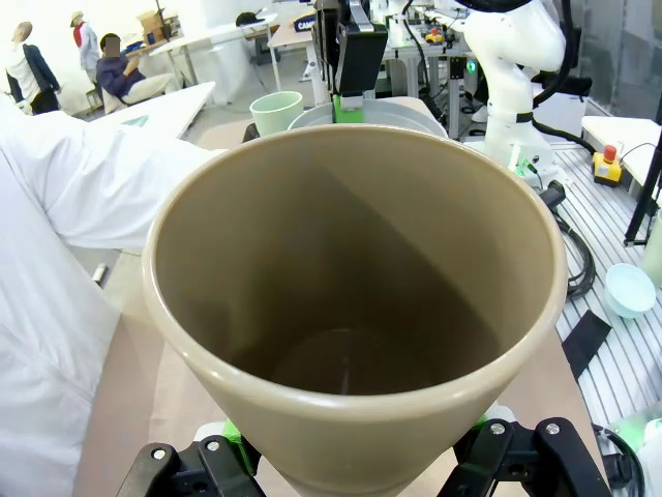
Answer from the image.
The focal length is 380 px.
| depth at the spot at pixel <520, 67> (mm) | 741 |
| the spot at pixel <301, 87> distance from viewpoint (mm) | 3731 |
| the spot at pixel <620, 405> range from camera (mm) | 422 |
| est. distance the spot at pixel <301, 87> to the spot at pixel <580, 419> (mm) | 3976 |
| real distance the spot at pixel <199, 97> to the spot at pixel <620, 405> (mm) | 1533 |
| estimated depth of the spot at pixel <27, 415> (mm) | 292 |
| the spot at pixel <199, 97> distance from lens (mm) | 1295 |
